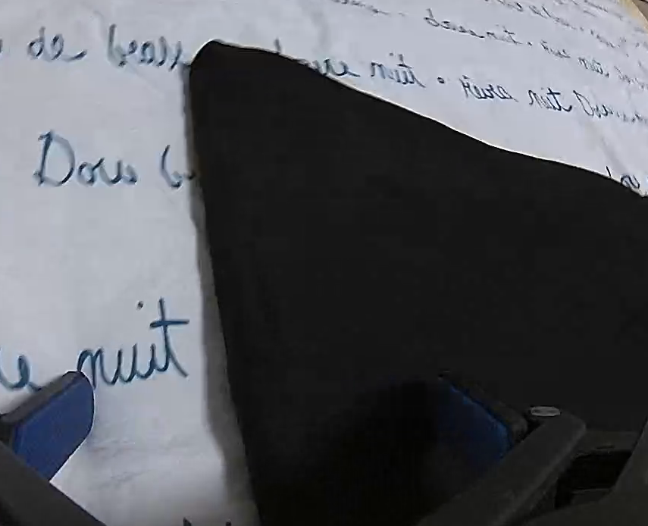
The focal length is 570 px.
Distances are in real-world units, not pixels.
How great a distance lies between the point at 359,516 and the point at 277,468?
0.98 inches

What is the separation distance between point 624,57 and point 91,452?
0.605m

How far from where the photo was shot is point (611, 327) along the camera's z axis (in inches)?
8.53

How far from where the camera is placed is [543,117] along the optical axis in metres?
0.324

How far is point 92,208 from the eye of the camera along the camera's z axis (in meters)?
0.166

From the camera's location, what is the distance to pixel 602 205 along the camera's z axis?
26.1 centimetres

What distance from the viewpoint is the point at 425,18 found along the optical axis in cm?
33.9

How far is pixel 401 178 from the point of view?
8.20 inches

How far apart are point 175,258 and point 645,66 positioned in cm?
63.5

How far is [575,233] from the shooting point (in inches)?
9.38

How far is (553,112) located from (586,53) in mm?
173

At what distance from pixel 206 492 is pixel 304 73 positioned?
0.582 feet

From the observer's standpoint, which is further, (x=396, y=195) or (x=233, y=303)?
(x=396, y=195)

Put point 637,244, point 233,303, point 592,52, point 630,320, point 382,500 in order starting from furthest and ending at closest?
1. point 592,52
2. point 637,244
3. point 630,320
4. point 233,303
5. point 382,500

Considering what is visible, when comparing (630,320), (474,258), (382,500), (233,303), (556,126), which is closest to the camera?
(382,500)

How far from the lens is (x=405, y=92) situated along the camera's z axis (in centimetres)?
27.3

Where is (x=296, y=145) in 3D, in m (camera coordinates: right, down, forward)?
(-0.010, -0.043, 0.204)

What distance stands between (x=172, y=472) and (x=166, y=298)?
5.1cm

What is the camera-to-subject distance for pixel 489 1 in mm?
413

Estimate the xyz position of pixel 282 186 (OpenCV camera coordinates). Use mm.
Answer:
(-14, -26, 189)

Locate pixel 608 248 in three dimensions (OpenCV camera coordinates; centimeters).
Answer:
(13.4, -0.6, 24.3)

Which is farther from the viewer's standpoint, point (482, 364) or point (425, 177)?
point (425, 177)

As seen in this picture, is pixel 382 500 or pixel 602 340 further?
pixel 602 340
